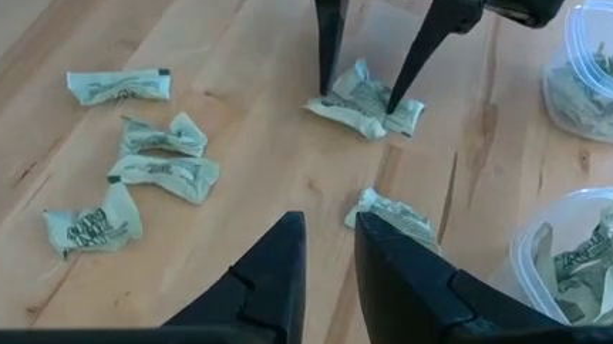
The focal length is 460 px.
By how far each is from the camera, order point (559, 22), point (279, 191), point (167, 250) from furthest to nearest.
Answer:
point (559, 22)
point (279, 191)
point (167, 250)

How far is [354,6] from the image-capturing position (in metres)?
0.35

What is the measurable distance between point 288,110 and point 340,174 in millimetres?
55

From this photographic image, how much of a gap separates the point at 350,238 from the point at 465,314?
0.20 m

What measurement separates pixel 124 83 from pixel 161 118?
3.2 cm

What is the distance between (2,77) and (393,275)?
29.5 centimetres

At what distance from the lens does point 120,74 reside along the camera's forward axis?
0.930 feet

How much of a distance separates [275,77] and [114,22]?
0.12m

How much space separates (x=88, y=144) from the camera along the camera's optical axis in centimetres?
26.6

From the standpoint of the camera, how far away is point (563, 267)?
0.736 feet

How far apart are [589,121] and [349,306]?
0.656ft

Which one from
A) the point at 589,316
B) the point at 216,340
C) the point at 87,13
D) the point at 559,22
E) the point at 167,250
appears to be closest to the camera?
the point at 216,340

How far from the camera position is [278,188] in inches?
10.56

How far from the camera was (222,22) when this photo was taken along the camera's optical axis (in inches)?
12.88

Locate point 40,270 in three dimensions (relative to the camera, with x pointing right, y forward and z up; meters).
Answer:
(-0.133, 0.228, -0.049)

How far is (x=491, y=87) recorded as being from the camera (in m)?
0.33

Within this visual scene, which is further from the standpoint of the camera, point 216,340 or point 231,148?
point 231,148

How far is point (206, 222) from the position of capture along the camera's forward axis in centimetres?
25.2

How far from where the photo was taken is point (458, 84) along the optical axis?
1.073 feet

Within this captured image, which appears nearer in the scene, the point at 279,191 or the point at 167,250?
the point at 167,250

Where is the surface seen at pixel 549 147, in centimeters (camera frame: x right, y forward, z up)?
(16.1, 31.0, 1.7)

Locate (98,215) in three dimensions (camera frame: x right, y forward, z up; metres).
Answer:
(-0.106, 0.234, -0.022)
